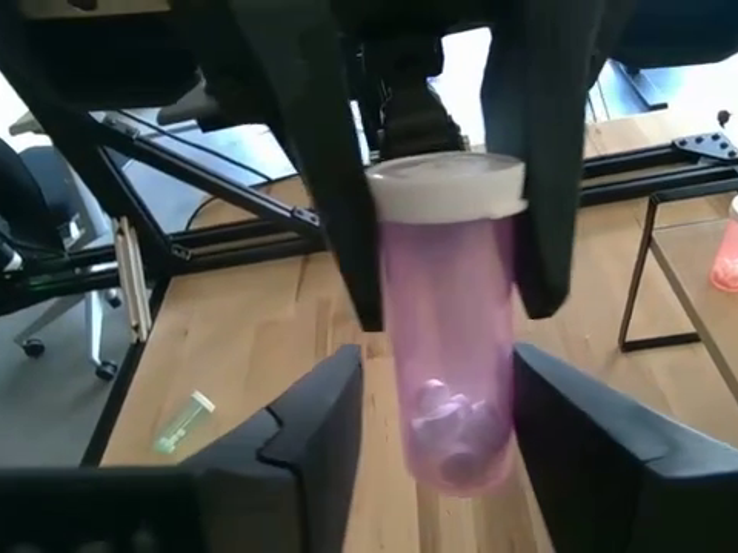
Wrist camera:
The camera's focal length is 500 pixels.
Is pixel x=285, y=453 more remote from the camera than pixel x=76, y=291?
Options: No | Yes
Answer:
No
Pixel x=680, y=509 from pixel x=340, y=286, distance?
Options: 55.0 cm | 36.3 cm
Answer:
55.0 cm
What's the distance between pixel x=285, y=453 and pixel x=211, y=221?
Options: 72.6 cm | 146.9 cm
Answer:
72.6 cm
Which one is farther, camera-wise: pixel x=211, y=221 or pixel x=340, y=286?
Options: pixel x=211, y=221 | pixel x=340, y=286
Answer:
pixel x=211, y=221
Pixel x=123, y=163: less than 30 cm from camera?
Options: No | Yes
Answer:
No
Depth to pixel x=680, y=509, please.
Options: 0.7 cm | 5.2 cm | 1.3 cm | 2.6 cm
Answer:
5.2 cm
